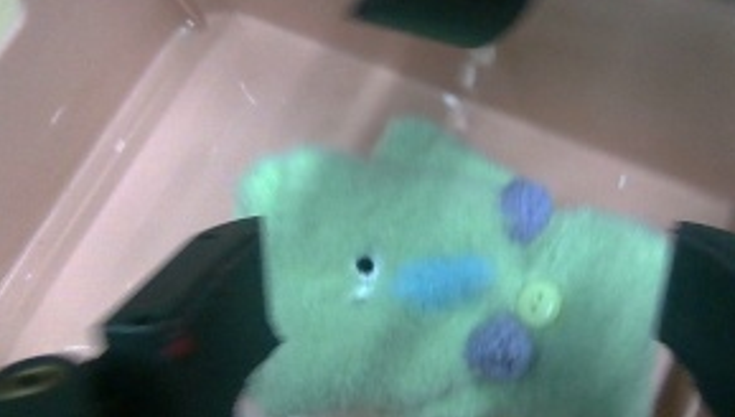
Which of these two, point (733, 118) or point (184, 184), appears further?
point (184, 184)

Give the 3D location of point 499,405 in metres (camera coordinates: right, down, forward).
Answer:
(0.032, 0.047, 0.128)

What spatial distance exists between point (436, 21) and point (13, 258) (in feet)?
0.680

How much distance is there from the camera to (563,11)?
0.135 meters

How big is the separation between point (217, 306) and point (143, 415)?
1.6cm

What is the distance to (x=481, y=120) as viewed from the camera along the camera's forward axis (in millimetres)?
193

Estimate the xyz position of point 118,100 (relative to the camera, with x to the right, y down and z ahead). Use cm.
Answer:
(-10.0, -4.4, 23.5)

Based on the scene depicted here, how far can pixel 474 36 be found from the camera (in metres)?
0.087

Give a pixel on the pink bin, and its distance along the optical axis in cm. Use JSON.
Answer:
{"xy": [67, 171], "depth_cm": 22.9}

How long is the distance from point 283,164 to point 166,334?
83 mm

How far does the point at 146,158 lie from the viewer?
0.743 feet

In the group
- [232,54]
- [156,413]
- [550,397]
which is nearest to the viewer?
[156,413]

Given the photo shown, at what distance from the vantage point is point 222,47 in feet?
0.774

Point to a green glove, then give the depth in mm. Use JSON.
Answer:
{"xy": [448, 301], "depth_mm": 131}

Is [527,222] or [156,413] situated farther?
[527,222]

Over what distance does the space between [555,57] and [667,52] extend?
0.032 meters

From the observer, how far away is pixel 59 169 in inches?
8.91

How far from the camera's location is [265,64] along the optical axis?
0.227 meters

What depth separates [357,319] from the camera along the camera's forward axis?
0.442ft
